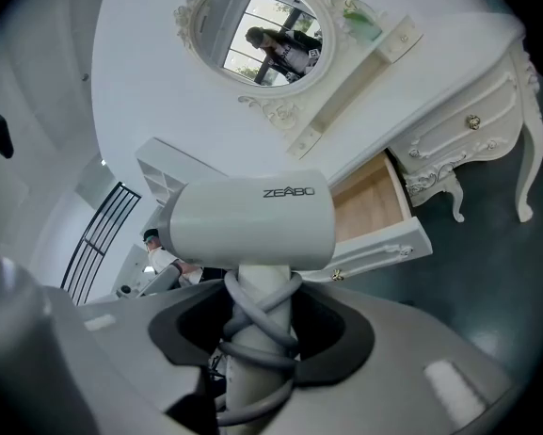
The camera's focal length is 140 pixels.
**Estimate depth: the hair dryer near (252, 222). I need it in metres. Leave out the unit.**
0.080

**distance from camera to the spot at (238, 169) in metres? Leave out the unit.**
1.052

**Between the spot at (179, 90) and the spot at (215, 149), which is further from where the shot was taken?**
spot at (215, 149)

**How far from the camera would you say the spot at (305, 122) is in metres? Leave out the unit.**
0.523

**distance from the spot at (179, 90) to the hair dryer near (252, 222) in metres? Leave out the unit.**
1.022

